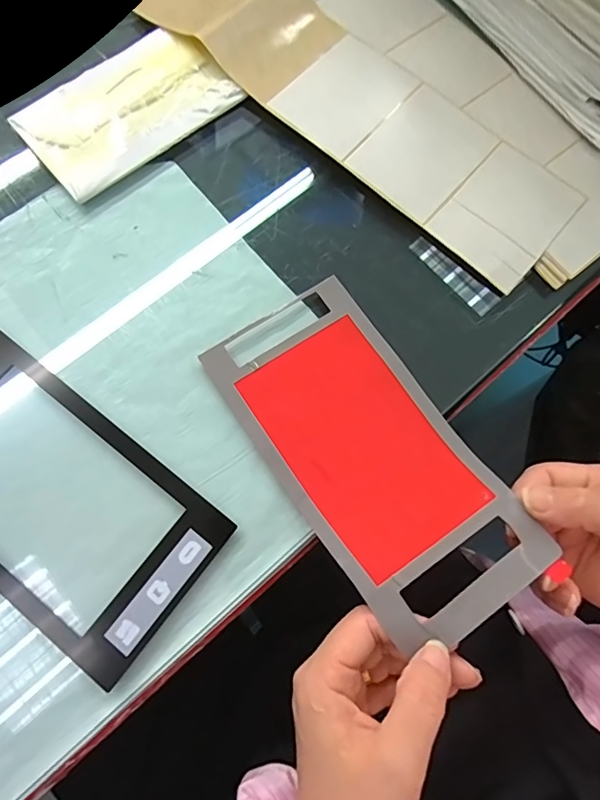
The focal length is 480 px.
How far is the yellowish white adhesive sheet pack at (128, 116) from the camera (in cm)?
32.9
